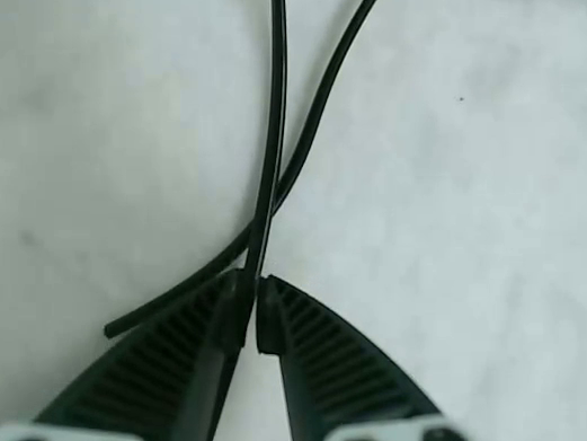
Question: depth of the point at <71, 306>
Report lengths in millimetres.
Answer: Its depth is about 128 millimetres.

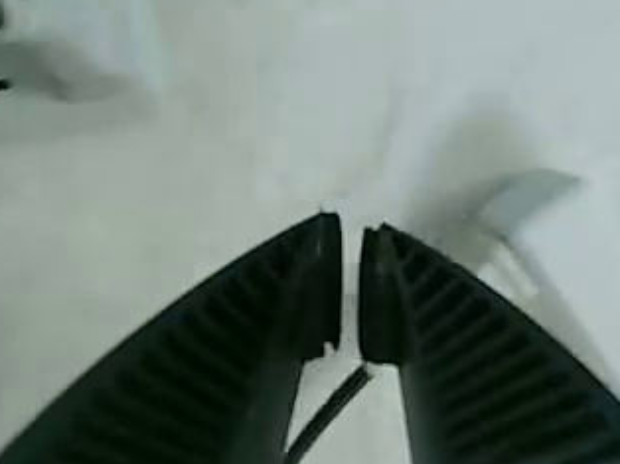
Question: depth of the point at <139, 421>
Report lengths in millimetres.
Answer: Its depth is about 95 millimetres.

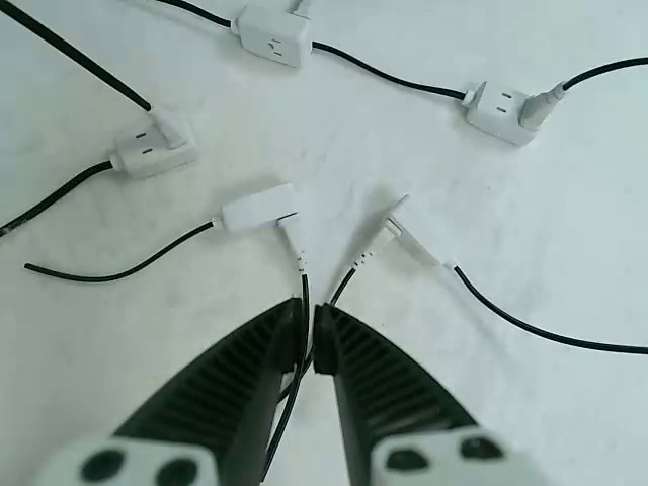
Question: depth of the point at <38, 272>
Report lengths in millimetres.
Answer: Its depth is about 293 millimetres.

